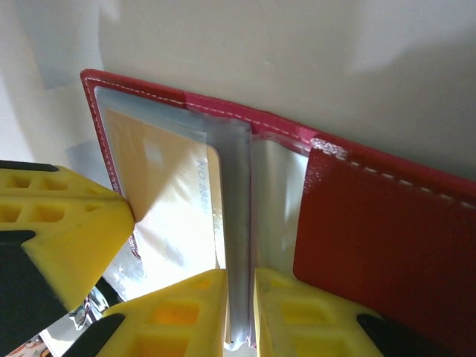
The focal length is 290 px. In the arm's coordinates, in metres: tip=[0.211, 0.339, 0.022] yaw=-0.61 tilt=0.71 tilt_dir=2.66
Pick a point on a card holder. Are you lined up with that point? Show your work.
Card holder: at (382, 234)
Spot straight below the gripper: (240, 282)
Gap right in the image ≈ 0.034 m
Gap up in the image ≈ 0.039 m
Image right, in the arm's axes = (cos(yaw), sin(yaw)) = (cos(-0.61), sin(-0.61)) = (0.820, -0.573)
Image up, in the arm's axes = (-sin(yaw), cos(yaw)) = (0.573, 0.820)
Move = gap right * image right + gap up * image up = 0.034 * (0.820, -0.573) + 0.039 * (0.573, 0.820) = (0.050, 0.012) m
Target = tip + move = (0.211, 0.339) + (0.050, 0.012) = (0.261, 0.351) m
Distance to move = sqrt(0.050^2 + 0.012^2) = 0.051 m
Lined up (within 0.02 m)? 0.051 >= 0.02, so no
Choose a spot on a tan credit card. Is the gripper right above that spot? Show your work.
Tan credit card: at (166, 169)
Spot straight below the gripper: (240, 282)
Gap right in the image ≈ -0.027 m
Gap up in the image ≈ 0.034 m
Image right, in the arm's axes = (cos(yaw), sin(yaw)) = (cos(-0.61), sin(-0.61)) = (0.820, -0.573)
Image up, in the arm's axes = (-sin(yaw), cos(yaw)) = (0.573, 0.820)
Move = gap right * image right + gap up * image up = -0.027 * (0.820, -0.573) + 0.034 * (0.573, 0.820) = (-0.003, 0.043) m
Target = tip + move = (0.211, 0.339) + (-0.003, 0.043) = (0.208, 0.382) m
Distance to move = sqrt((-0.003)^2 + 0.043^2) = 0.043 m
Lined up (within 0.02 m)? 0.043 >= 0.02, so no
